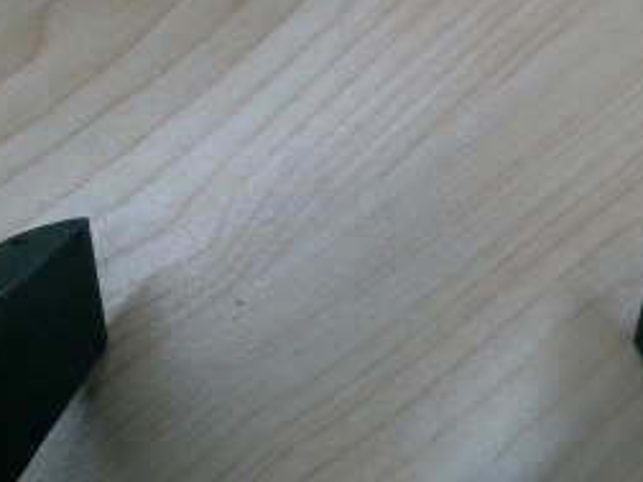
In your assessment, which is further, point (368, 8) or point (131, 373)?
point (368, 8)

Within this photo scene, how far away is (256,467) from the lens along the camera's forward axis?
109 mm

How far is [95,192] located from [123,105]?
0.080ft

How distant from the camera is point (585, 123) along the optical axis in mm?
141

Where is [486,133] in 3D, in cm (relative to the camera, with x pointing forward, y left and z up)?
(13.9, -4.1, 2.7)

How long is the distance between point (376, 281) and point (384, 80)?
54 millimetres

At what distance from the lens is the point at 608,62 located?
14.8cm

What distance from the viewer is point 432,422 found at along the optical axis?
0.369 feet

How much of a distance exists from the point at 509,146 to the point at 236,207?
2.72 inches

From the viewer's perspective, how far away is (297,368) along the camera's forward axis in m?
0.12

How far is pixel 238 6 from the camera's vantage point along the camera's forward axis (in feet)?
0.50

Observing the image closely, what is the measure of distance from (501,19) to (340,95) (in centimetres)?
5.4

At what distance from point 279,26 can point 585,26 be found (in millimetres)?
85

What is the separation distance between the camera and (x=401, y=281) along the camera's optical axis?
12.3 cm

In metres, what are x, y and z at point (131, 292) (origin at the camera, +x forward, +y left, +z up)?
(0.111, 0.038, -0.010)

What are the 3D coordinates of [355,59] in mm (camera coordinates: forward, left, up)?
(145, -9, 48)

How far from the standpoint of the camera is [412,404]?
0.11 m

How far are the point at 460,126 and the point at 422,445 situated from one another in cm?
7.7

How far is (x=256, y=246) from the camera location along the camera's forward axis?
0.411 ft
